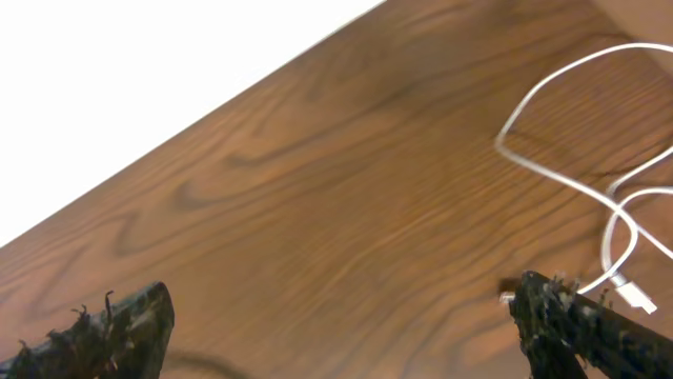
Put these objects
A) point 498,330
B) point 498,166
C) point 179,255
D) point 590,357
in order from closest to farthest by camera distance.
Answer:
point 590,357 < point 498,330 < point 498,166 < point 179,255

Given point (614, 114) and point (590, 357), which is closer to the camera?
point (590, 357)

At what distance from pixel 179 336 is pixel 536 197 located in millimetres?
366

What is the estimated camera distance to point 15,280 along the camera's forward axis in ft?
1.38

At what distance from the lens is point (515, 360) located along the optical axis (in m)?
0.27

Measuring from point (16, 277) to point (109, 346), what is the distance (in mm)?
499

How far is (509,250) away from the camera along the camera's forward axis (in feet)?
0.94

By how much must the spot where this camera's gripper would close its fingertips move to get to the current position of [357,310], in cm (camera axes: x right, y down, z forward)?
(2.2, 7.5, 21.3)

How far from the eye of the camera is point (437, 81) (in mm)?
340

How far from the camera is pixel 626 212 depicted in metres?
0.27

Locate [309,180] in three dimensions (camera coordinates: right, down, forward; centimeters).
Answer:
(-2.4, -0.7, 35.0)

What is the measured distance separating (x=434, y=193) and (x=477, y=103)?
0.10 metres

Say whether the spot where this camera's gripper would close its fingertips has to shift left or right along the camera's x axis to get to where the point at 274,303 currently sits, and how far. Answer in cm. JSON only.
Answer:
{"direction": "left", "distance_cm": 5.6}

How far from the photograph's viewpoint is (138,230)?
0.39m

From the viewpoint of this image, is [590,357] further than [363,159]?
No

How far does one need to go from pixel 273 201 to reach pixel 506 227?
0.723 feet

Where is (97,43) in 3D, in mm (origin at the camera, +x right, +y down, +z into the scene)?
(-192, -117, 274)

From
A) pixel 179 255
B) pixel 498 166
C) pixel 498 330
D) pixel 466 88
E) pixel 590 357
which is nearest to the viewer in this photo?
pixel 590 357

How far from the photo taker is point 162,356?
0.297 ft

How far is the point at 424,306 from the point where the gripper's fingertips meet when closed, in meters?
0.23

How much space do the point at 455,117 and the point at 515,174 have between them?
7.5 centimetres

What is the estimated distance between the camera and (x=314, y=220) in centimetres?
33.8

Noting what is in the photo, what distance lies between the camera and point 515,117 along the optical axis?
12.26 inches

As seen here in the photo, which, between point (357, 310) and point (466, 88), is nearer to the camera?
point (357, 310)

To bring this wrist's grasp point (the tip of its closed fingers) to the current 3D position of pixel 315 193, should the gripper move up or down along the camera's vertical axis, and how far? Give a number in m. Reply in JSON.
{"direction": "up", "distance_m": 0.029}

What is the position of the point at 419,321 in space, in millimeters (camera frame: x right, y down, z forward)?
(74, 115, 292)

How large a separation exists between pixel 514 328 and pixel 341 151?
21.8 centimetres
